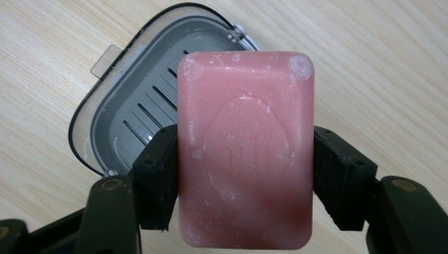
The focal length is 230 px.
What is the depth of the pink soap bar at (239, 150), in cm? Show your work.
Physical size ≈ 5.0 cm
Endpoints: (179, 150), (312, 150)
Apparent size = 312 − 179 = 133 px
Depth = focal length × physical size / apparent size = 230 × 5.0 / 133 = 8.6 cm
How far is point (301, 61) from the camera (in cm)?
8.0
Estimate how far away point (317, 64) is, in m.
0.189
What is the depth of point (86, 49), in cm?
18.1
